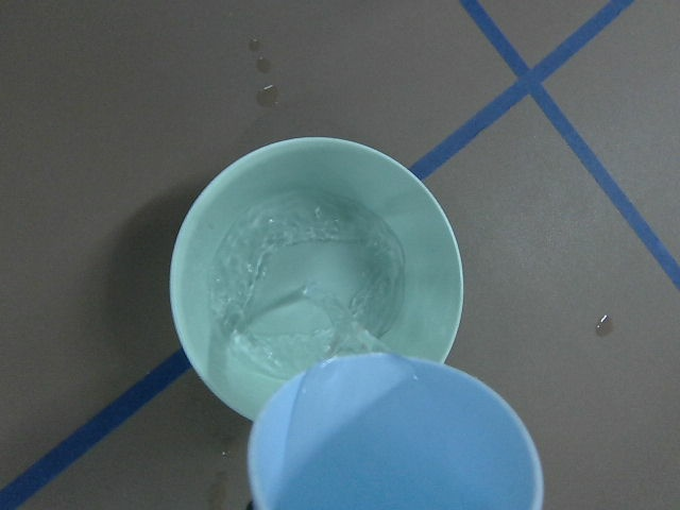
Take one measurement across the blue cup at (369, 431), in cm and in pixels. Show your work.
True span ≈ 7.8 cm
Edges: (252, 431), (527, 431)
Apparent span = 527 - 252 = 275 px
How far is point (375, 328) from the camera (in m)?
0.240
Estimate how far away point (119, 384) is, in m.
0.219
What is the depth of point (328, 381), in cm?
15.1
